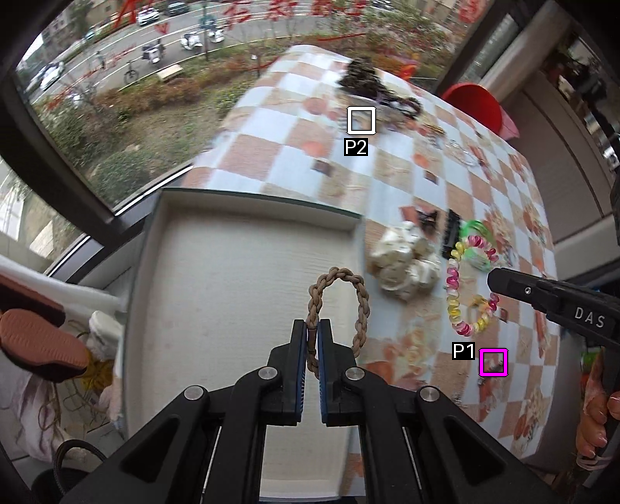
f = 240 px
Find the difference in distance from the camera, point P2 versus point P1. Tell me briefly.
How much farther point P2 is than point P1 from the camera: 78 mm.
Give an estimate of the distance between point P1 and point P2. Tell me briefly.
From point P1 to point P2 it is 433 mm.
